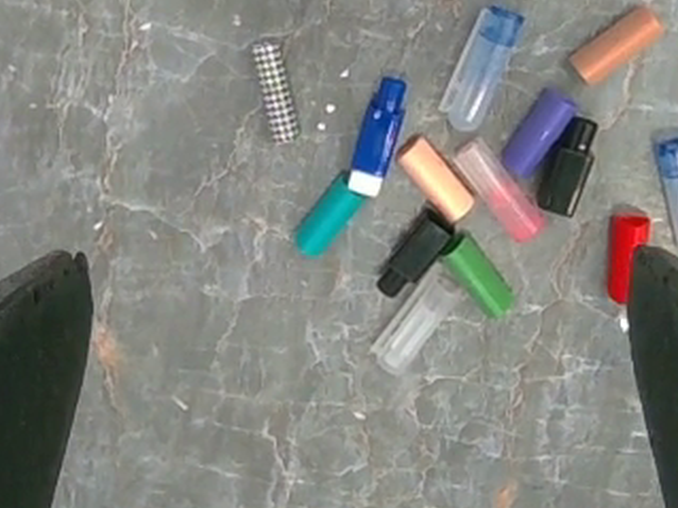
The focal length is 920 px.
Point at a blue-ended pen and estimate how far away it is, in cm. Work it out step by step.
Pixel: (381, 126)
Opposite edges: (361, 195), (396, 76)
Span in the image = √((396 − 361)² + (195 − 76)²) = 124 px
Real span ≈ 4.3 cm
Depth = focal length × real span ÷ span in the image = 920 × 4.3 ÷ 124 = 31.9 cm
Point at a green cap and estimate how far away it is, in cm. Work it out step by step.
Pixel: (462, 260)
Opposite edges: (451, 244), (507, 309)
Span in the image = √((507 − 451)² + (309 − 244)²) = 86 px
Real span ≈ 3.1 cm
Depth = focal length × real span ÷ span in the image = 920 × 3.1 ÷ 86 = 33.2 cm
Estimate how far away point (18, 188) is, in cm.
35.2
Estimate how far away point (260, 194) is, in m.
0.340
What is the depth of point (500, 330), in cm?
34.1
